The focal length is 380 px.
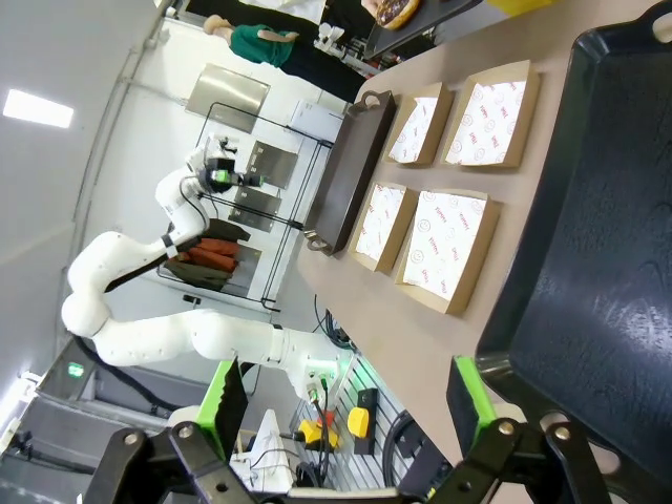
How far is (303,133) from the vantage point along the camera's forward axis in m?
4.014

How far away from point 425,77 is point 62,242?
3971mm

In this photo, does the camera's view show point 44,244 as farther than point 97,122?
No

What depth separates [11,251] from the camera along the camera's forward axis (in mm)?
2260

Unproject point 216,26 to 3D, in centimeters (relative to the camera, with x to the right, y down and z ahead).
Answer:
(-90.2, -175.6, 239.3)

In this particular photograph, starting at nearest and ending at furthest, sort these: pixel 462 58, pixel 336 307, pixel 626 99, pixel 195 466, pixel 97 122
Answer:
1. pixel 195 466
2. pixel 626 99
3. pixel 462 58
4. pixel 336 307
5. pixel 97 122

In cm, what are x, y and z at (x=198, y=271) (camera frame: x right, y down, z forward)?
(-152.6, 12.5, 403.5)

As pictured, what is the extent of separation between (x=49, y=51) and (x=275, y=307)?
351.0 cm

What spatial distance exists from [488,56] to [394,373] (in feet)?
1.657

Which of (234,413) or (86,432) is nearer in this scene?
(234,413)

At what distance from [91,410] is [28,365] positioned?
856 mm

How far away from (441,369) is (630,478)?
268mm

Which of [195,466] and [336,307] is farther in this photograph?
[336,307]

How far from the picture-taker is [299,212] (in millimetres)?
4267

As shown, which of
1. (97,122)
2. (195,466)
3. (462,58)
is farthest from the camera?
(97,122)

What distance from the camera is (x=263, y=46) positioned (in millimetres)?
2339

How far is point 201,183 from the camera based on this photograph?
87.0 cm

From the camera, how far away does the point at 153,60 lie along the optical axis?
3.447m

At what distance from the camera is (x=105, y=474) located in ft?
0.230

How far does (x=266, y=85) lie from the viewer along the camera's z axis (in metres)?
3.816

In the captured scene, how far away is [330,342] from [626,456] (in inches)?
32.77

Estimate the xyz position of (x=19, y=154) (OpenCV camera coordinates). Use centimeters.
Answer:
(-230.3, -76.4, 199.2)

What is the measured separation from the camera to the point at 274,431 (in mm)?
1093
